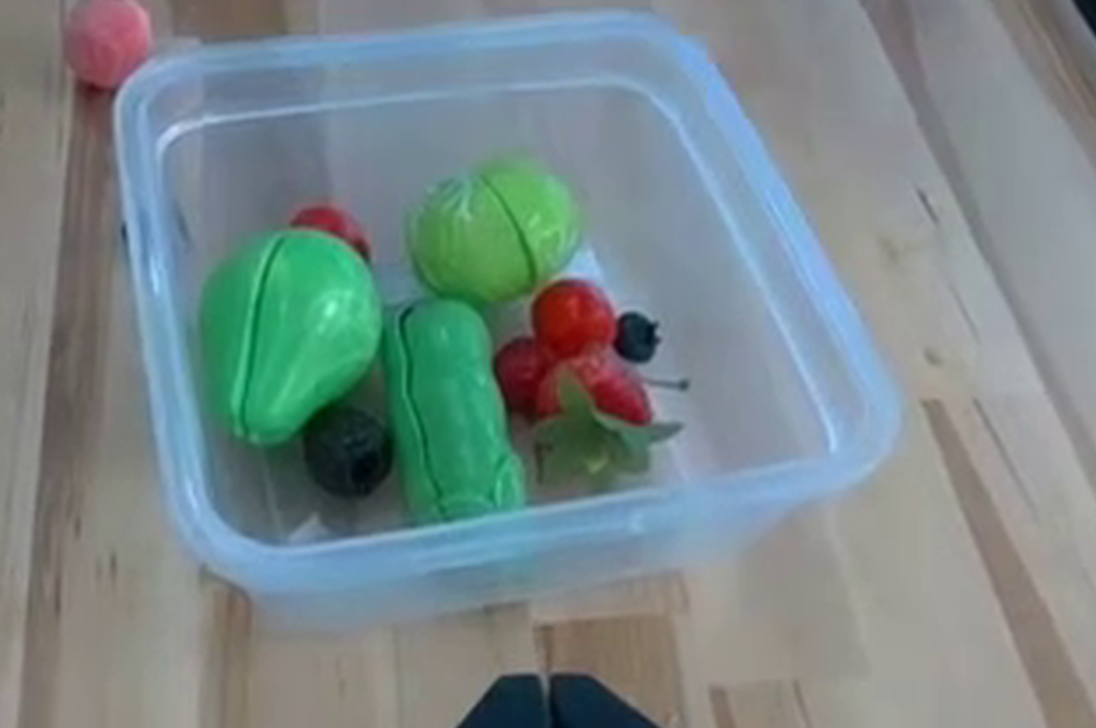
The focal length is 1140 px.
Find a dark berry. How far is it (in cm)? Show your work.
Location: (344, 435)
Opposite edges: (350, 407), (350, 495)
Size in pixels = 495 - 407 = 88 px
True size ≈ 2.4 cm
Distance from the camera = focal length · true size / size in pixels = 1140 · 2.4 / 88 = 31.1 cm
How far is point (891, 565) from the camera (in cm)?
32.8
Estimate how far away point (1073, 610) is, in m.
0.326
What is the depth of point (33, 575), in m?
0.302
